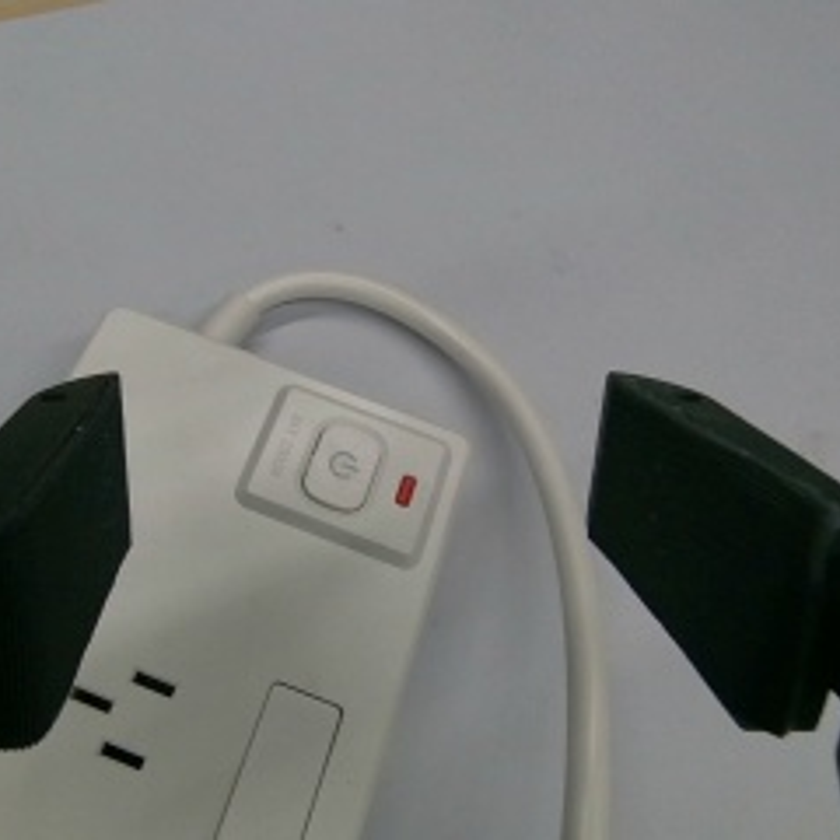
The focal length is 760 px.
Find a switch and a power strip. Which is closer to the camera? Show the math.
Switch: at (344, 463), depth ≈ 15.5 cm
Power strip: at (215, 743), depth ≈ 13.2 cm
Comparison: 13.2 < 15.5
Answer: power strip
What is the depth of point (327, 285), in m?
0.196
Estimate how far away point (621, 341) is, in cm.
20.6
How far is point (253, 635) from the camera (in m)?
0.141
